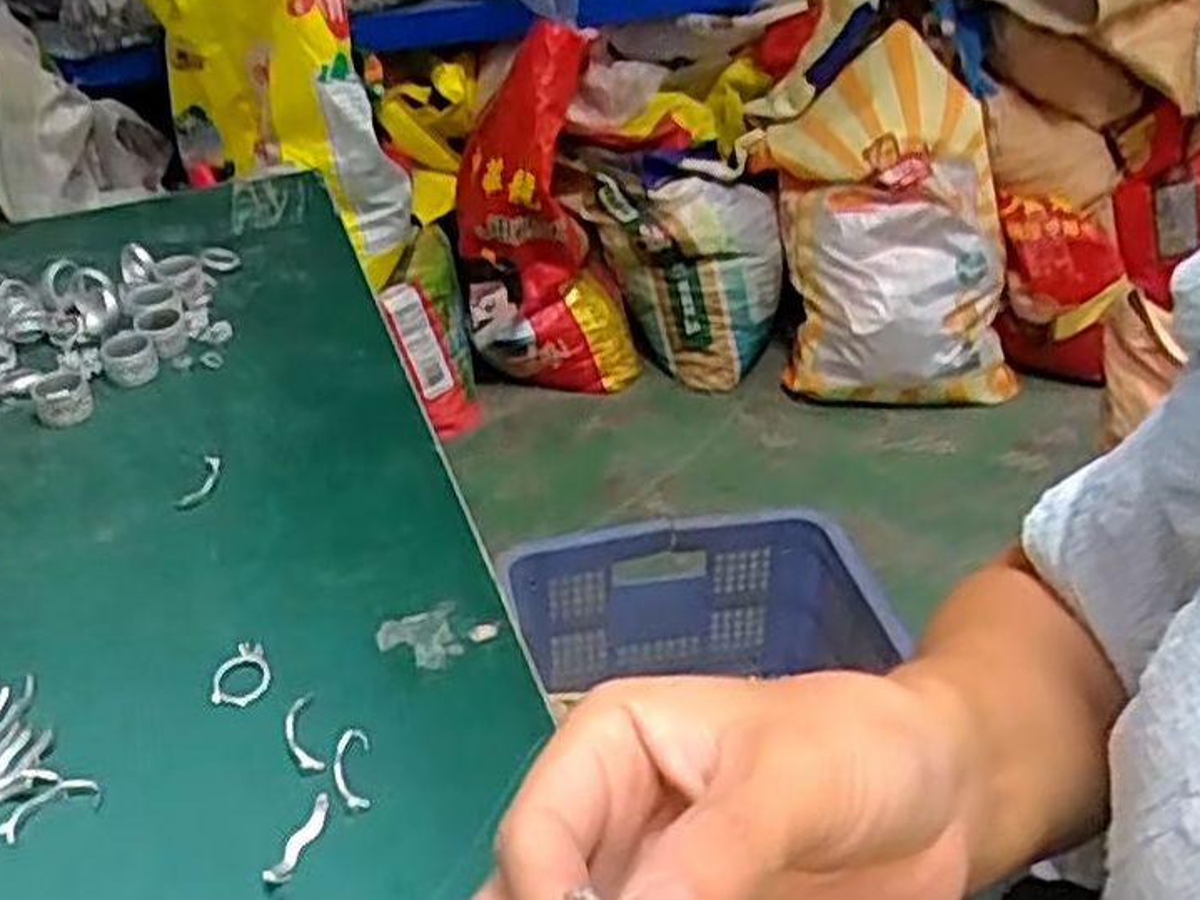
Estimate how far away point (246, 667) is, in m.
0.443
